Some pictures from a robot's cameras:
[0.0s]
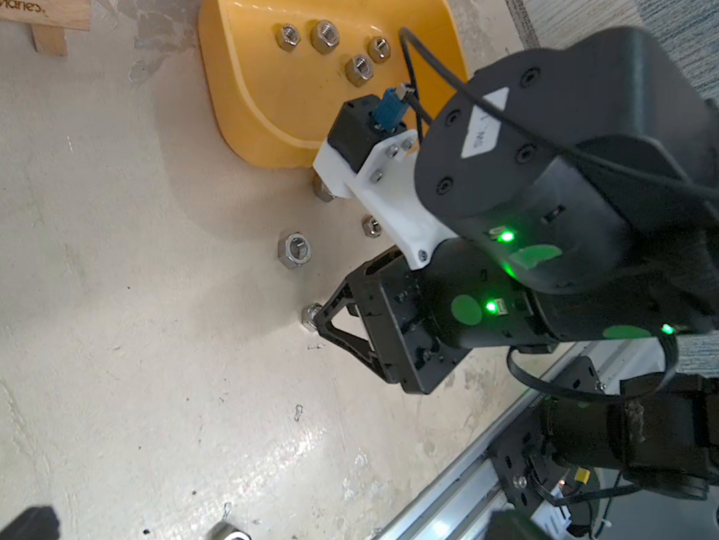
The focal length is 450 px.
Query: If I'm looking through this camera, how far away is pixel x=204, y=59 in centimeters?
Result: 32.1 centimeters
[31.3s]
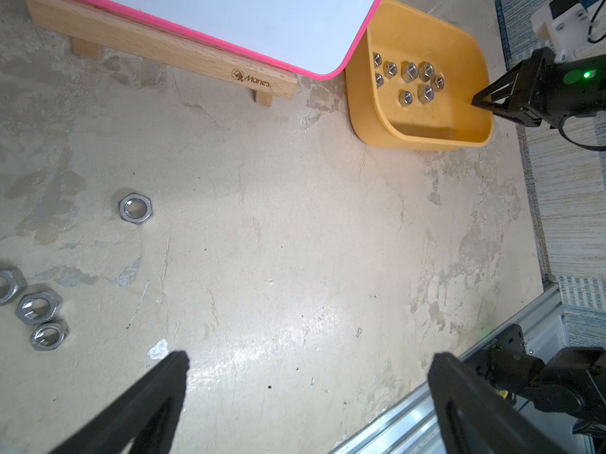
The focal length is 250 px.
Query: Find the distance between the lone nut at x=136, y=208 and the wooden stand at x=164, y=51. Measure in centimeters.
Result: 12.4 centimeters
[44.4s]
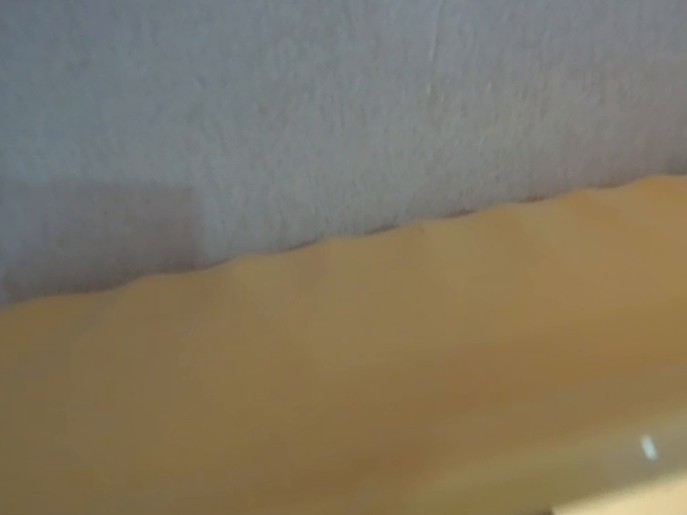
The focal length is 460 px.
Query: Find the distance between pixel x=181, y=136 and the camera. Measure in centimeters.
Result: 8.4 centimeters
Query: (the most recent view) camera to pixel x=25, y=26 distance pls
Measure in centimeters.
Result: 7.8 centimeters
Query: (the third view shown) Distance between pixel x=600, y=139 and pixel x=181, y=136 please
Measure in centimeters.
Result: 7.6 centimeters
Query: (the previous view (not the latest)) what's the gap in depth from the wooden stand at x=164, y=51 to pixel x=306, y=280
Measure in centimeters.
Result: 10.3 centimeters
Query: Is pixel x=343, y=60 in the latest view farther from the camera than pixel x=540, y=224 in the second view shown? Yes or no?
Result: no
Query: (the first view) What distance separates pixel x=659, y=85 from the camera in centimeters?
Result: 13.4 centimeters
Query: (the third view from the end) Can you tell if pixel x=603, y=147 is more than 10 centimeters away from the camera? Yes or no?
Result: yes
